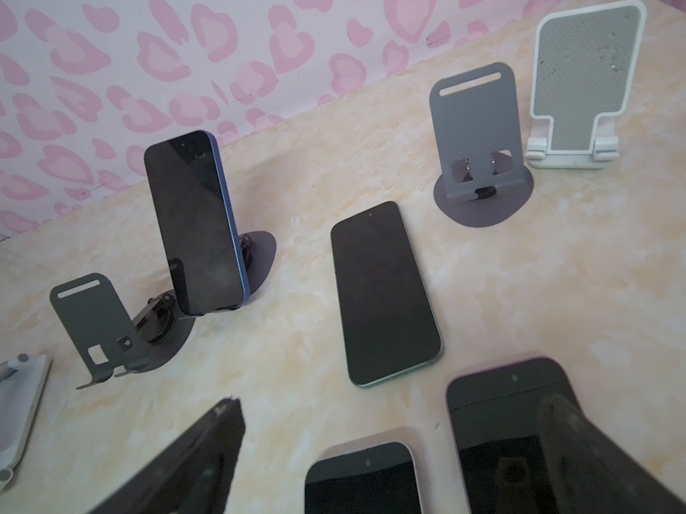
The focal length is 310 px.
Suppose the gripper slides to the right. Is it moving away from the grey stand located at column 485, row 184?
Nope.
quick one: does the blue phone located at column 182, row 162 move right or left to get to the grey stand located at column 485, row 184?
Right.
